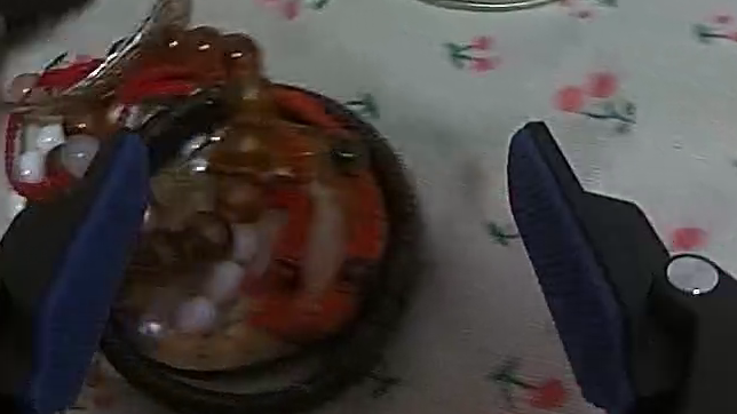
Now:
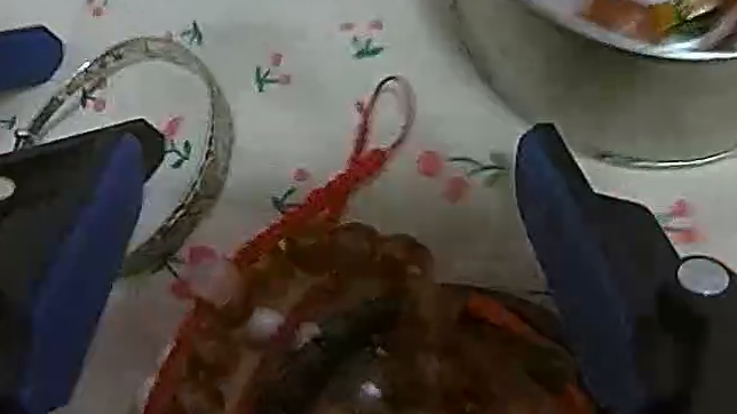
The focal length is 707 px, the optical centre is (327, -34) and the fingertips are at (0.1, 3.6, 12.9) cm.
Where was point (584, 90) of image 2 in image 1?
out of view
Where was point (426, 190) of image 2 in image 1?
[265, 9]
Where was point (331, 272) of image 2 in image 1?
[178, 66]
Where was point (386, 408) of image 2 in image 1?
[210, 182]
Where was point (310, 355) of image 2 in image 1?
[151, 133]
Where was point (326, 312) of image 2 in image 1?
[167, 95]
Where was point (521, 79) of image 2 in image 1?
out of view
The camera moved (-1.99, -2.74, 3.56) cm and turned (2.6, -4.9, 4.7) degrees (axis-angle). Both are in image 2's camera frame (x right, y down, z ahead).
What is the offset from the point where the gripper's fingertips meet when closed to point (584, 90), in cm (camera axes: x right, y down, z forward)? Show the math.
Match in image 1: out of view, so can't triangulate
Estimated depth ≈ 11.9 cm
Right of the camera ≈ 4.6 cm
Down from the camera ≈ 2.2 cm
Offset = (right, down, depth) − fingertips = (4.6, 2.2, 11.9) − (0.1, 3.6, 12.9) = (4.5, -1.4, -1.0) cm
Between the fingers? maybe
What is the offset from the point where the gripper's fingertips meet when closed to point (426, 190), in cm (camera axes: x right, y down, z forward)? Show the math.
Match in image 1: (265, 9)
Lens distortion: small
Corrected for the turn = (265, 9) rotated by (-2.6, 4.9, -4.7) degrees = (330, 44)
Disparity in y = 44 − 190 = -146 px
Pixels from centre = 44 − (-34) = 78 px
Depth = (focal length × move down − pixels from centre × move ahead) / disparity = (707 × (-2.74) − 78 × 3.56) / (-146) = (-1937.18 − 277.68) / (-146) = -2214.86 / (-146) = 15.2 cm
Right of the camera ≈ 2.2 cm
Down from the camera ≈ 5.0 cm
Offset = (right, down, depth) − fingertips = (2.2, 5.0, 15.2) − (0.1, 3.6, 12.9) = (2.1, 1.4, 2.3) cm
Between the fingers? no
